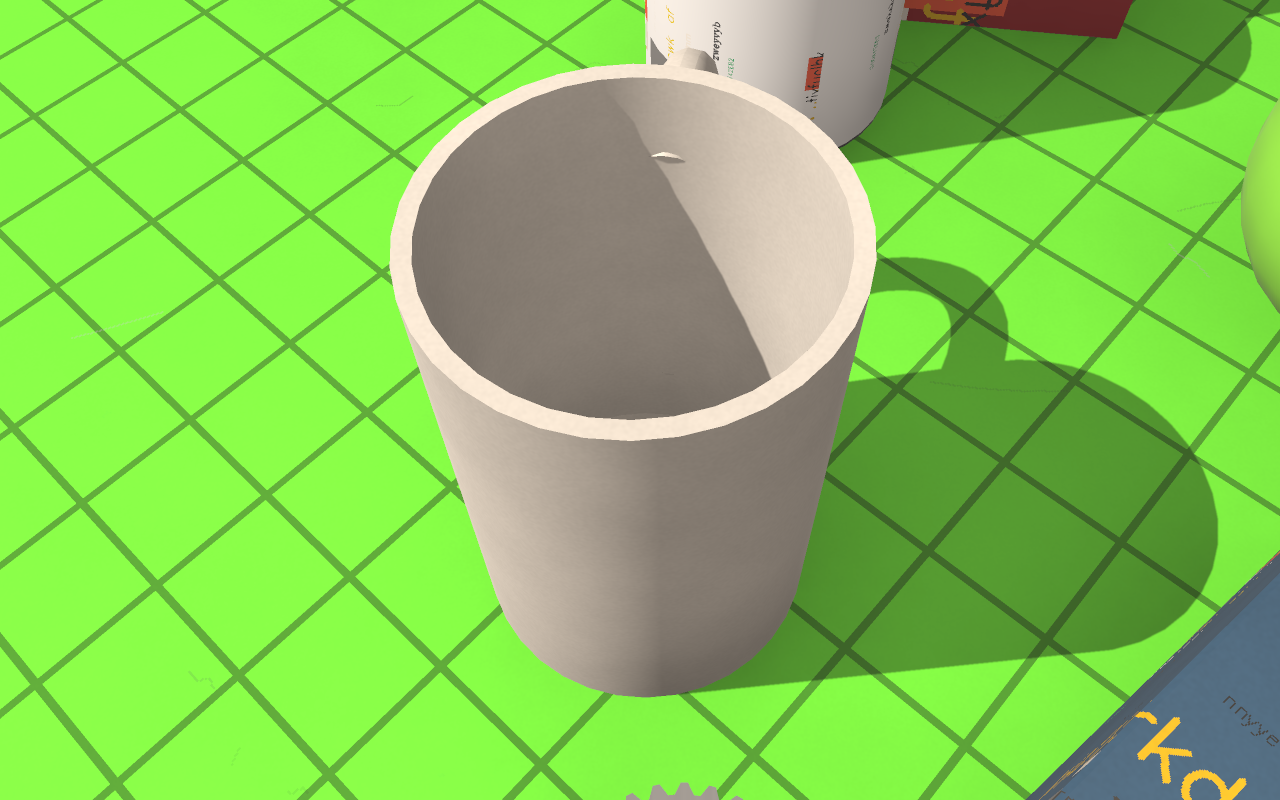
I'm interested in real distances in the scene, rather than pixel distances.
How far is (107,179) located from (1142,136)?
27.9 cm

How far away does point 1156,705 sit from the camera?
13.2cm

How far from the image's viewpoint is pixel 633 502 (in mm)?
152

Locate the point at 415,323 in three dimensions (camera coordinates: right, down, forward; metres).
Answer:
(-0.030, -0.010, 0.148)

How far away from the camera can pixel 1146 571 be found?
0.24 m

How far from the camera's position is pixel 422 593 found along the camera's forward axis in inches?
9.37

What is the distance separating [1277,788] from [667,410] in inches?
5.86

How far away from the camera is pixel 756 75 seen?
0.888 feet

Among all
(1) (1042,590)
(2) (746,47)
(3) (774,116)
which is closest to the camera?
(3) (774,116)

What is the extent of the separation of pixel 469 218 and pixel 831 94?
13.4 centimetres

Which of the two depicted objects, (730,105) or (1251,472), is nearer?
(730,105)

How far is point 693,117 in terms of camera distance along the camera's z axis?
0.18 m

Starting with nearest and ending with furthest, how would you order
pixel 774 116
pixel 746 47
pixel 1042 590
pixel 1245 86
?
1. pixel 774 116
2. pixel 1042 590
3. pixel 746 47
4. pixel 1245 86

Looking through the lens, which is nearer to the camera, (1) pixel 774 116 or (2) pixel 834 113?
(1) pixel 774 116

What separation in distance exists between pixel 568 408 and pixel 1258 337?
6.49 inches

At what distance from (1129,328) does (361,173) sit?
199 millimetres

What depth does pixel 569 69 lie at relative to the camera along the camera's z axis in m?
0.32

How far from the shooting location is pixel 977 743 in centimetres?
21.9

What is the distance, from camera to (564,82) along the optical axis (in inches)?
6.77

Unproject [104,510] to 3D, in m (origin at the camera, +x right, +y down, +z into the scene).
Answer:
(-0.119, 0.025, 0.250)

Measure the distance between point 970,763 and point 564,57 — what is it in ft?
0.71

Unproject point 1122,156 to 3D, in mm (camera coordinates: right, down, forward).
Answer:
(128, -65, 299)
